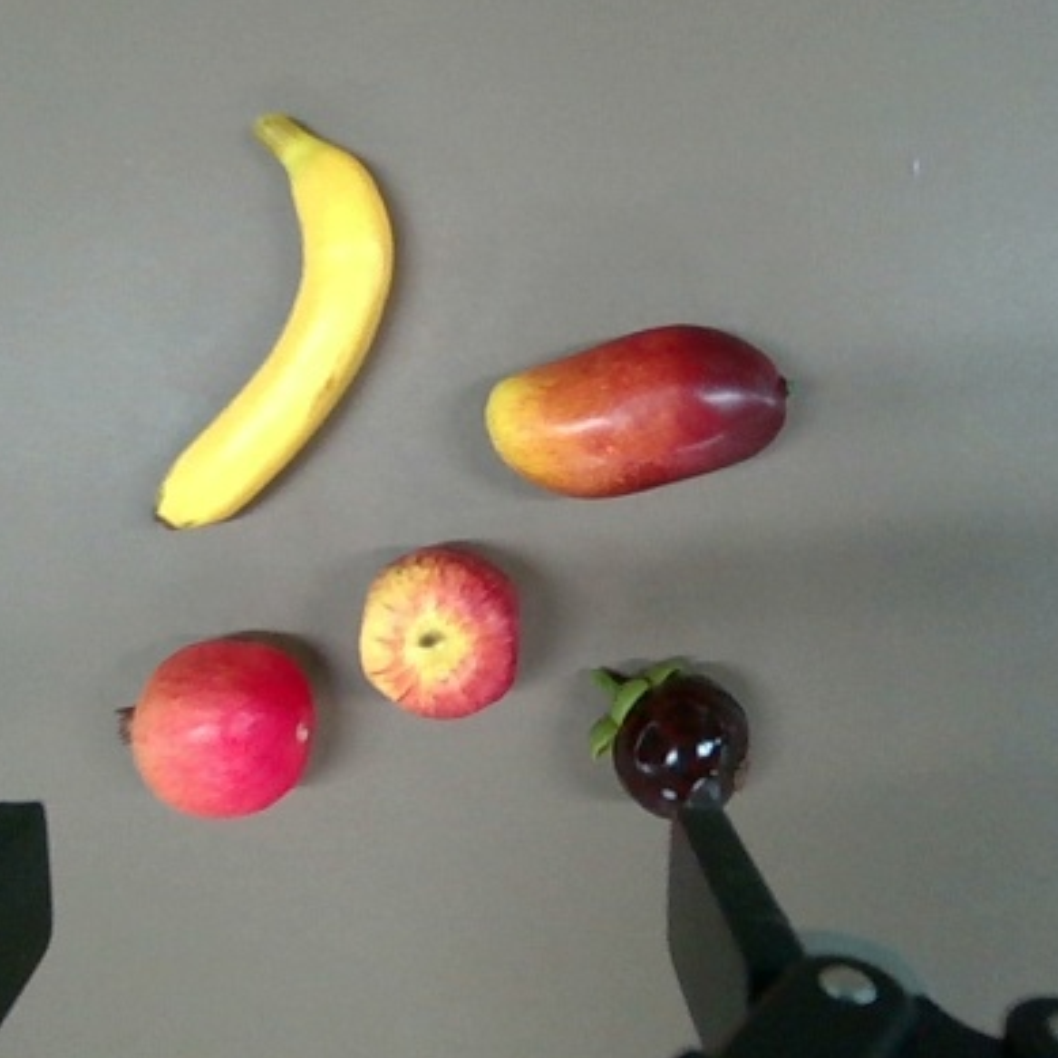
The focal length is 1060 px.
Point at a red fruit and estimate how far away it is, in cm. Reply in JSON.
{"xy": [221, 730], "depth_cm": 43.7}
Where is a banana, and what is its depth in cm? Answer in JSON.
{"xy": [295, 327], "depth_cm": 45.4}
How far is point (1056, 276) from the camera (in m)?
0.45
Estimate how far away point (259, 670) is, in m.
0.46
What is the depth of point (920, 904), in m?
0.47
